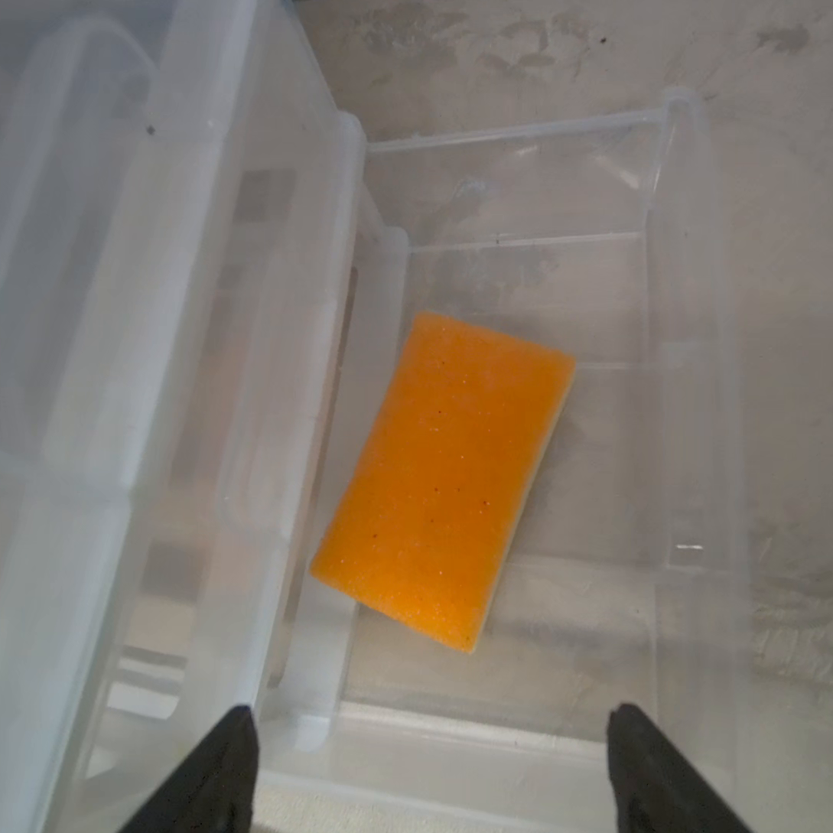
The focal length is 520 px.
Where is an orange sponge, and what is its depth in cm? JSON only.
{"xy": [418, 535], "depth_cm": 20.4}
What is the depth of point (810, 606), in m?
0.19
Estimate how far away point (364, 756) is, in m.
0.22
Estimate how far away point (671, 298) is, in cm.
23.2
